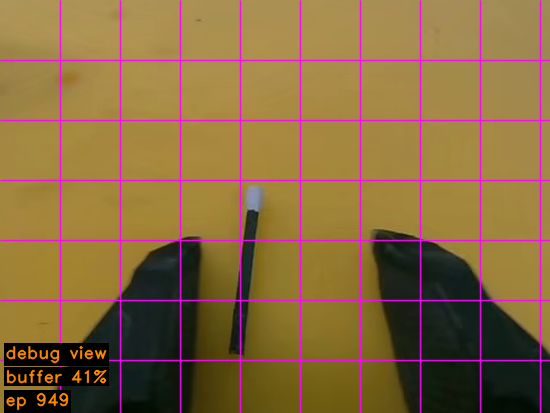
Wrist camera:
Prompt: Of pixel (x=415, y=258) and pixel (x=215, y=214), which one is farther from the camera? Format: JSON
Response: {"estimate": "pixel (x=215, y=214)"}

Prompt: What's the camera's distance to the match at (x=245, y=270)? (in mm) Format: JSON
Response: {"estimate_mm": 99}

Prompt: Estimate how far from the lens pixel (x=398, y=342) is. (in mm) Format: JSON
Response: {"estimate_mm": 89}

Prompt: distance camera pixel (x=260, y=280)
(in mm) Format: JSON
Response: {"estimate_mm": 100}

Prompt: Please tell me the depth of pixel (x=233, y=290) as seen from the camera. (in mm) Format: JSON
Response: {"estimate_mm": 98}

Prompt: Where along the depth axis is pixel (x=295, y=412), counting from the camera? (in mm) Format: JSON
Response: {"estimate_mm": 83}

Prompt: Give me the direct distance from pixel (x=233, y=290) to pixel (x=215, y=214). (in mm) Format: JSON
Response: {"estimate_mm": 20}

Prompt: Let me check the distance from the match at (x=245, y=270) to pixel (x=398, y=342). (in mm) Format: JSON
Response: {"estimate_mm": 33}

